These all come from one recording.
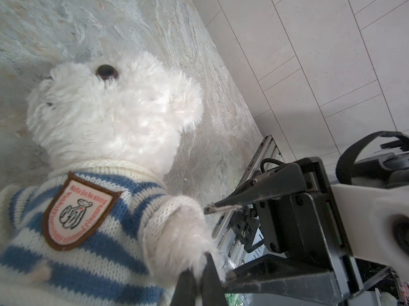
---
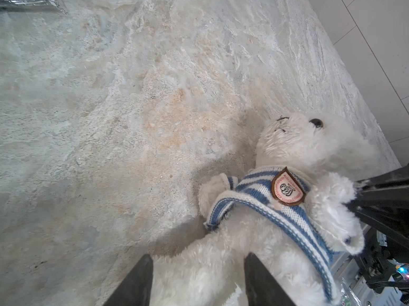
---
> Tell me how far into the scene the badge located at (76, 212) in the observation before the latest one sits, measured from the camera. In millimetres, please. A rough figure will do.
96
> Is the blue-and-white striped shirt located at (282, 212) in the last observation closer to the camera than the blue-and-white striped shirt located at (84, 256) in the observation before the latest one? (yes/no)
no
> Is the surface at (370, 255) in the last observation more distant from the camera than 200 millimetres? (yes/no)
yes
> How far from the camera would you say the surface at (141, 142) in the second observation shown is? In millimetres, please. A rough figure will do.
223
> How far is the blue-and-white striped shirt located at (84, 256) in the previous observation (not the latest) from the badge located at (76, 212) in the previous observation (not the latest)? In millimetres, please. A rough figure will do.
23
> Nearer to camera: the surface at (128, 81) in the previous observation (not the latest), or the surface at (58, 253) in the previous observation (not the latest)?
surface at (58, 253) in the previous observation (not the latest)
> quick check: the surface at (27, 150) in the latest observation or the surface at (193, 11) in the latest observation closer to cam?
surface at (27, 150) in the latest observation
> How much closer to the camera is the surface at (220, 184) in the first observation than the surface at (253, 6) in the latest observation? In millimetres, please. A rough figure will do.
60
